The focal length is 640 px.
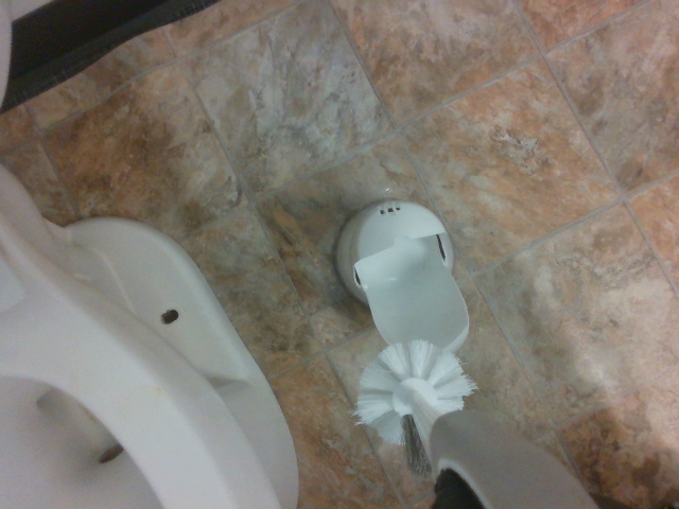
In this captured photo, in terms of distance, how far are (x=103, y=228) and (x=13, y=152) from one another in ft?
0.51

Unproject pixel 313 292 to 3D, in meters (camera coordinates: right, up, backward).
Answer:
(-0.033, -0.054, -0.767)

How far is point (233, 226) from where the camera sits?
0.78 meters

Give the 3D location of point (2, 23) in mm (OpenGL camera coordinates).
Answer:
(-218, 144, -417)

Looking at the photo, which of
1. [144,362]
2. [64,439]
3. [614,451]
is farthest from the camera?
[614,451]

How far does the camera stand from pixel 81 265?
0.73 m

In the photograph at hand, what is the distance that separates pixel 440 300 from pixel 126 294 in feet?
1.21

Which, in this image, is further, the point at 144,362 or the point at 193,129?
the point at 193,129

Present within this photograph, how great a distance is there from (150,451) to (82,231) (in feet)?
1.47

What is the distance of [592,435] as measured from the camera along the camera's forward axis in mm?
737

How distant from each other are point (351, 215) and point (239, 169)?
0.15m

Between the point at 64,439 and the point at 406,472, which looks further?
the point at 406,472

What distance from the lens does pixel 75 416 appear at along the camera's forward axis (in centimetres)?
67.3

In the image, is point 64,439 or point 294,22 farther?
point 294,22

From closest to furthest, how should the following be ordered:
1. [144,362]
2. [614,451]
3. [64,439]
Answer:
[144,362], [64,439], [614,451]

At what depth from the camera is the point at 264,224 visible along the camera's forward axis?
77.7 cm

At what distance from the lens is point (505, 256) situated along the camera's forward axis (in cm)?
75.8

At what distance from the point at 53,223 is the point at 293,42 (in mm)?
359

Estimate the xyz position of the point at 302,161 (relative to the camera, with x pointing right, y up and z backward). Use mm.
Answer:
(-47, 104, -782)

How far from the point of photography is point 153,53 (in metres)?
0.80

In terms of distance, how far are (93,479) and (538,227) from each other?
0.55 m

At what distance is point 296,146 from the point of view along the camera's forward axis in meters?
0.78

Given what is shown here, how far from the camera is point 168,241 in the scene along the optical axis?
0.77m
